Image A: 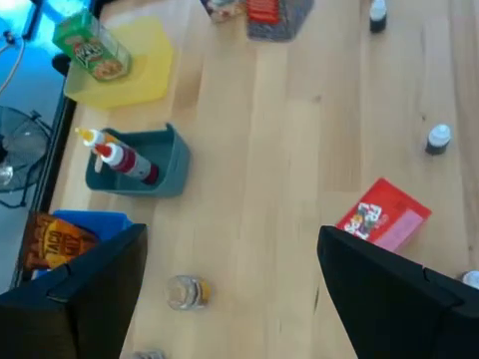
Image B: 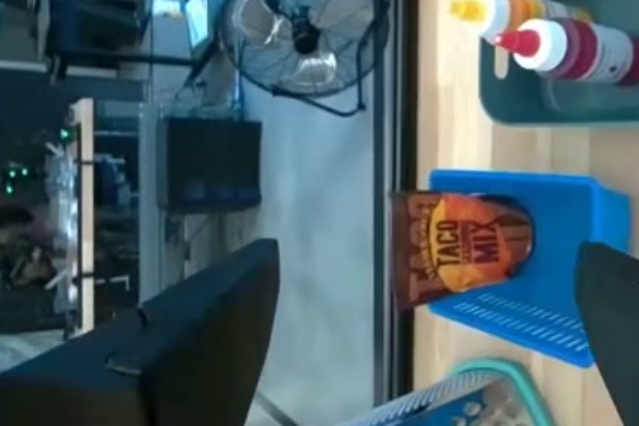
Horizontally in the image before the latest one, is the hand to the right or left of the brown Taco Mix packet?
Right.

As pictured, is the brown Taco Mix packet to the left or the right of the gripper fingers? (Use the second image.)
Right.

